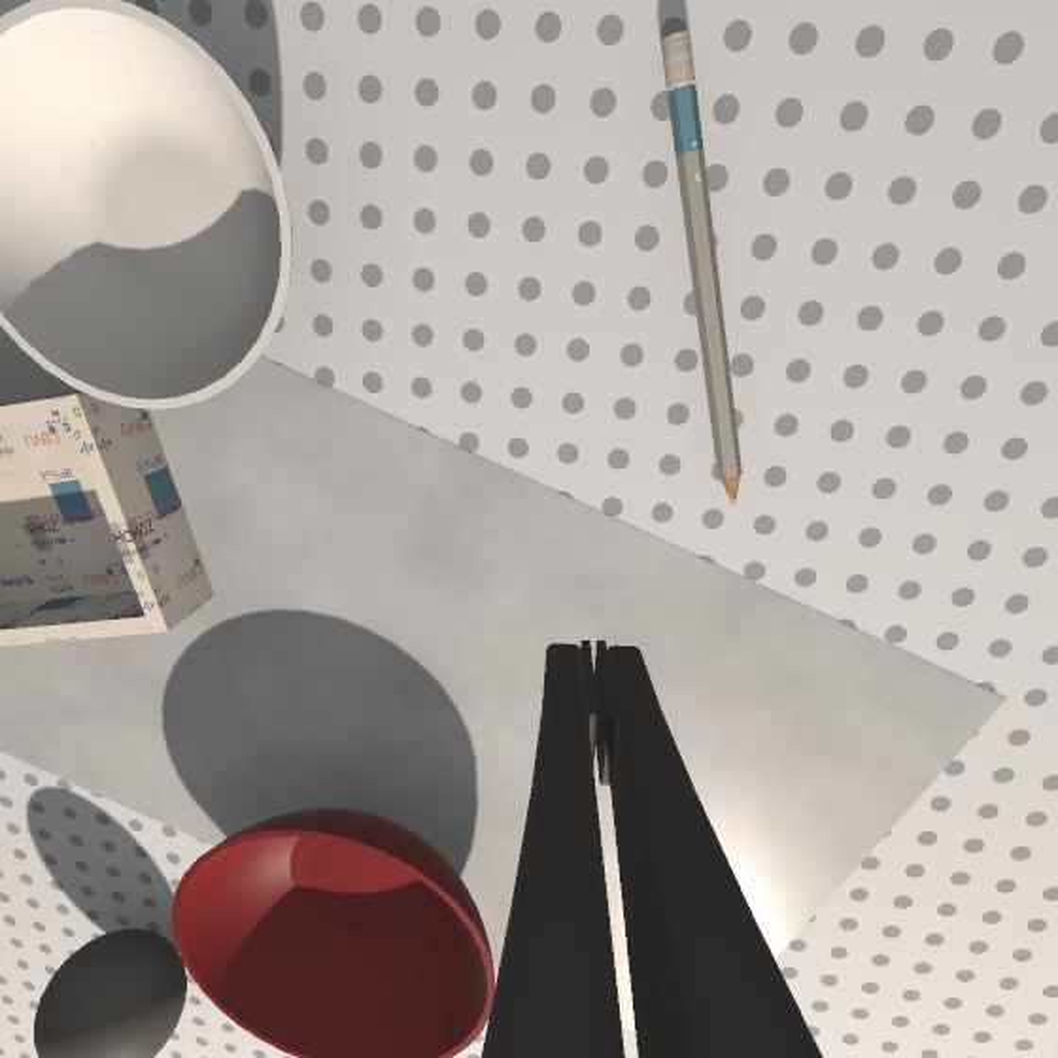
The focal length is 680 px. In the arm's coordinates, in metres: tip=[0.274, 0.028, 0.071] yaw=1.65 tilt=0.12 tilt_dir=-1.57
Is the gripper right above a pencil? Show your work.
Pencil: pixel (701, 254)
Spot straight below the gripper: (611, 479)
Error right in the picture ≈ 0.020 m
Error up in the picture ≈ 0.069 m
Picture right, in the arm's axes = (cos(yaw), sin(yaw)) = (cos(1.65), sin(1.65)) = (-0.079, 0.997)
Picture up, in the arm's axes = (-sin(yaw), cos(yaw)) = (-0.997, -0.079)
Move = error right × picture right + error up × picture up = 0.020 × (-0.079, 0.997) + 0.069 × (-0.997, -0.079) = (-0.070, 0.014) m
New position = tip + move = (0.274, 0.028) + (-0.070, 0.014) = (0.204, 0.042) m
Length of the move = √((-0.070)² + 0.014²) = 0.071 m
Lined up (within 0.02 m)? 0.071 ≥ 0.02, so no
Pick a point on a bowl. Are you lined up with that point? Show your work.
Bowl: pixel (133, 206)
Spot straight below the gripper: (611, 479)
Error right in the picture ≈ -0.152 m
Error up in the picture ≈ 0.077 m
Picture right, in the arm's axes = (cos(yaw), sin(yaw)) = (cos(1.65), sin(1.65)) = (-0.079, 0.997)
Picture up, in the arm's axes = (-sin(yaw), cos(yaw)) = (-0.997, -0.079)
Move = error right × picture right + error up × picture up = -0.152 × (-0.079, 0.997) + 0.077 × (-0.997, -0.079) = (-0.065, -0.158) m
New position = tip + move = (0.274, 0.028) + (-0.065, -0.158) = (0.209, -0.130) m
Length of the move = √((-0.065)² + (-0.158)²) = 0.171 m
Lined up (within 0.02 m)? 0.171 ≥ 0.02, so no
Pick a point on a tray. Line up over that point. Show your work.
Tray: pixel (70, 529)
Spot straight below the gripper: (611, 479)
Error right in the picture ≈ -0.201 m
Error up in the picture ≈ -0.034 m
Picture right, in the arm's axes = (cos(yaw), sin(yaw)) = (cos(1.65), sin(1.65)) = (-0.079, 0.997)
Picture up, in the arm's axes = (-sin(yaw), cos(yaw)) = (-0.997, -0.079)
Move = error right × picture right + error up × picture up = -0.201 × (-0.079, 0.997) + (-0.034) × (-0.997, -0.079) = (0.050, -0.198) m
New position = tip + move = (0.274, 0.028) + (0.050, -0.198) = (0.324, -0.170) m
Length of the move = √(0.050² + (-0.198)²) = 0.204 m
Already lined up (within 0.02 m)? 0.204 ≥ 0.02, so no
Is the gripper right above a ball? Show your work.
Ball: pixel (112, 998)
Spot straight below the gripper: (611, 479)
Error right in the picture ≈ -0.196 m
Error up in the picture ≈ -0.237 m
Picture right, in the arm's axes = (cos(yaw), sin(yaw)) = (cos(1.65), sin(1.65)) = (-0.079, 0.997)
Picture up, in the arm's axes = (-sin(yaw), cos(yaw)) = (-0.997, -0.079)
Move = error right × picture right + error up × picture up = -0.196 × (-0.079, 0.997) + (-0.237) × (-0.997, -0.079) = (0.252, -0.177) m
New position = tip + move = (0.274, 0.028) + (0.252, -0.177) = (0.526, -0.149) m
Length of the move = √(0.252² + (-0.177)²) = 0.308 m
Lined up (within 0.02 m)? 0.308 ≥ 0.02, so no
